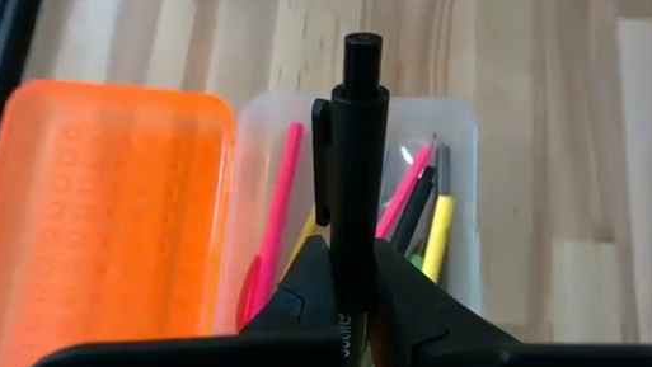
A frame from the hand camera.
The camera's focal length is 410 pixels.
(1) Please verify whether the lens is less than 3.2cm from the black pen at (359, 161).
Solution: no
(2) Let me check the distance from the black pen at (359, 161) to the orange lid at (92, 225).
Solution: The segment joining the black pen at (359, 161) and the orange lid at (92, 225) has a length of 23.0cm.
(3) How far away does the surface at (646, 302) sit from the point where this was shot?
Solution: Seen from the camera, the surface at (646, 302) lies at a depth of 22.4cm.
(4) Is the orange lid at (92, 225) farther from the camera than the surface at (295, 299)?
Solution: yes
